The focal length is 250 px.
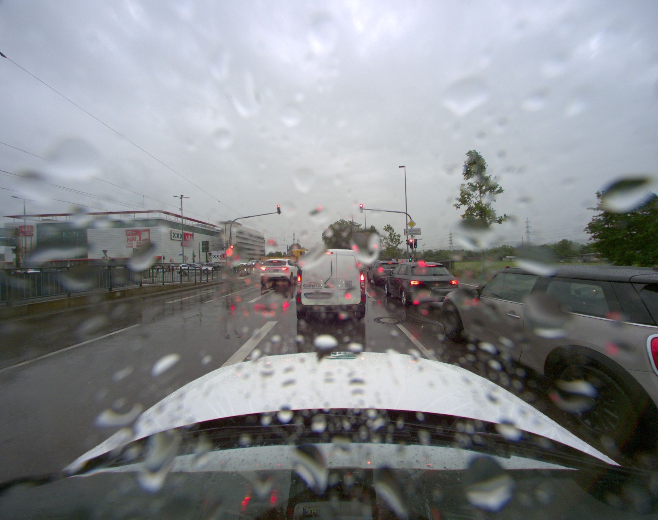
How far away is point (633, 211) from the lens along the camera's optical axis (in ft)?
95.5

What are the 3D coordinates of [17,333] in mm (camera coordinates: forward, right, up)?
(6393, -8218, -1925)

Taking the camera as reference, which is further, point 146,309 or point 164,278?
point 164,278

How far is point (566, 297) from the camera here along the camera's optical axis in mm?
2856

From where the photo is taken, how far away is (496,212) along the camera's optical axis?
16592mm

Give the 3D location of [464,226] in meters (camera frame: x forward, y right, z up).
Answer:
(17.67, 9.39, 2.24)

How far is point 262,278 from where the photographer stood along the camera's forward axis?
1435 cm

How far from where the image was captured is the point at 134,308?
10.1m

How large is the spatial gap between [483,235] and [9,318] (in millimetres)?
21243

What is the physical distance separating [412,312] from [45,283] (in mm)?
10817

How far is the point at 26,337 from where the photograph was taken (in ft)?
21.5

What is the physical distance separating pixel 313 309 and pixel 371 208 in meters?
19.1

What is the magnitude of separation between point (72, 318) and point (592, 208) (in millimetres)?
47352

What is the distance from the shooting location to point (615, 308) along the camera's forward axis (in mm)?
2107

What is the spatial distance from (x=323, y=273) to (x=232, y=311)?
19826 mm

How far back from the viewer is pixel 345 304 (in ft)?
19.1

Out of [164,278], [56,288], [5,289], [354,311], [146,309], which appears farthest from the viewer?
[164,278]

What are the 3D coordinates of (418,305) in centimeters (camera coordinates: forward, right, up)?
(730, 253, -137)

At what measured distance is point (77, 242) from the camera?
19.1 metres

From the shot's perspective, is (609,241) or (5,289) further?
(609,241)

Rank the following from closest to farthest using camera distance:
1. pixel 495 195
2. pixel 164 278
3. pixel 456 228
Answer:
1. pixel 164 278
2. pixel 495 195
3. pixel 456 228

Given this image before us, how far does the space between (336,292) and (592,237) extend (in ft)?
133
